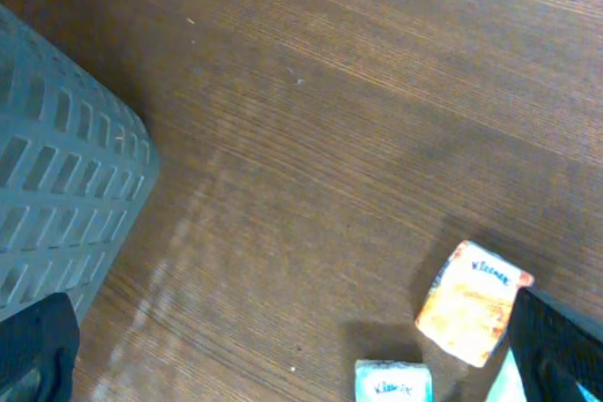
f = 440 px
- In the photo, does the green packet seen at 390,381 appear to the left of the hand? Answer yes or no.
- no
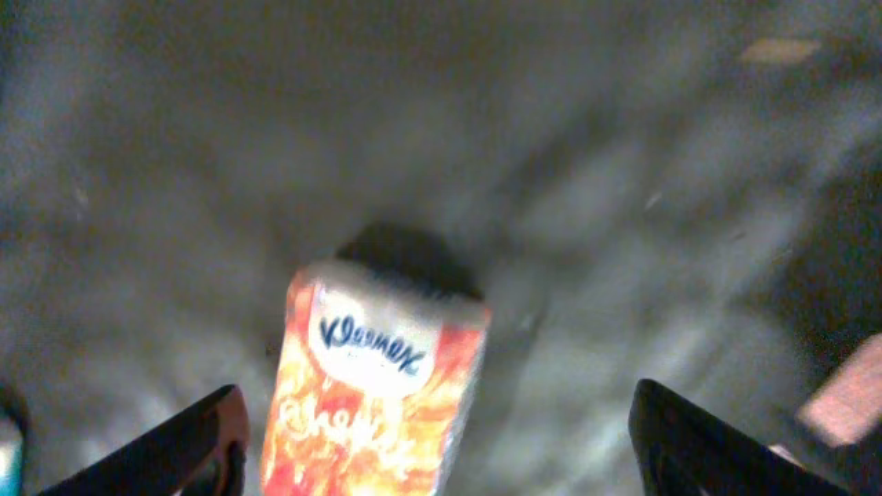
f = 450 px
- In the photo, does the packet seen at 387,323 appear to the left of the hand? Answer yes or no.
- yes
